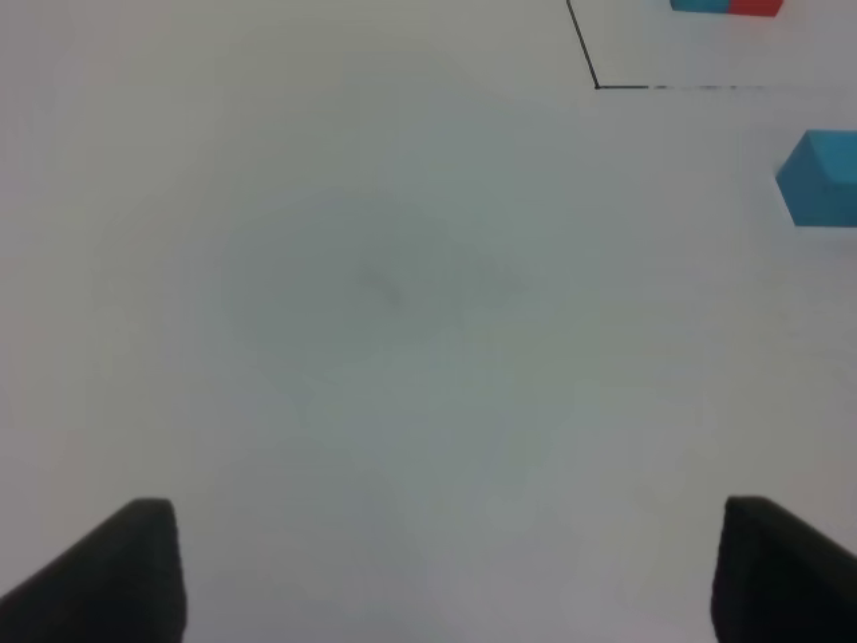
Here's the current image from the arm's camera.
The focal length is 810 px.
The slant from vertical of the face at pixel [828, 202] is 8 deg.
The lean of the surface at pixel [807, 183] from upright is 4 deg.
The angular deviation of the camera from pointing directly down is 37 deg.
